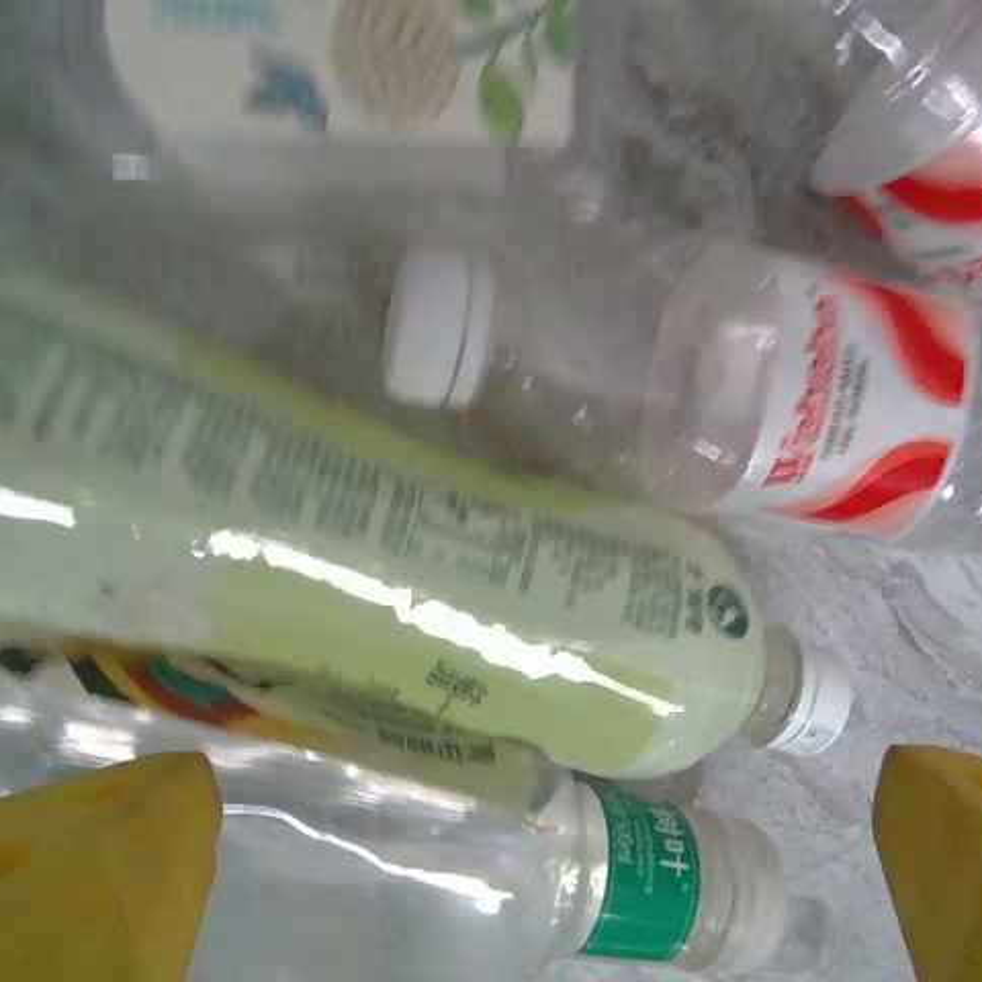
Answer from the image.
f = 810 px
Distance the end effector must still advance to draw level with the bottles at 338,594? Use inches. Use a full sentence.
The approach depth from the fingertips to the bottles at 338,594 is about 2.1 in.
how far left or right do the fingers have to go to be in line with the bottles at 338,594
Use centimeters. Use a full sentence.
Laterally, the bottles at 338,594 lies away from the gripper tips by 3.7 cm left.
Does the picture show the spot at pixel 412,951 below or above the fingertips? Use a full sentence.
In the picture, the spot at pixel 412,951 is below the fingertips.
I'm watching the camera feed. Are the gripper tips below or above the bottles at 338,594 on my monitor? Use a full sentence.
In the shot, the gripper tips are below the bottles at 338,594.
